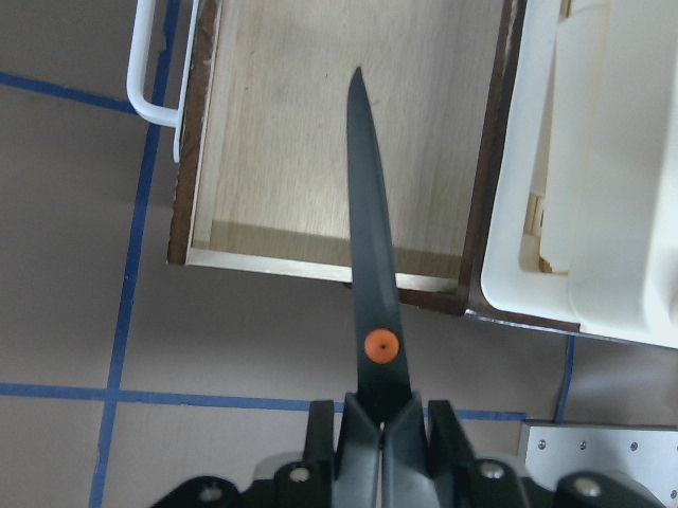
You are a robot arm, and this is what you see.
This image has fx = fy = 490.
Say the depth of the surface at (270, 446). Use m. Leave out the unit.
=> 0.460
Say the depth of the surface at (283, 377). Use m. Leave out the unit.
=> 0.462
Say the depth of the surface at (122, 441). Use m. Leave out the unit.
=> 0.417
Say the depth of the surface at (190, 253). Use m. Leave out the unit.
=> 0.269
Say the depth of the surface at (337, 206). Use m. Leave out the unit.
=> 0.345
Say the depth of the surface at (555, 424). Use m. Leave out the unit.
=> 0.562
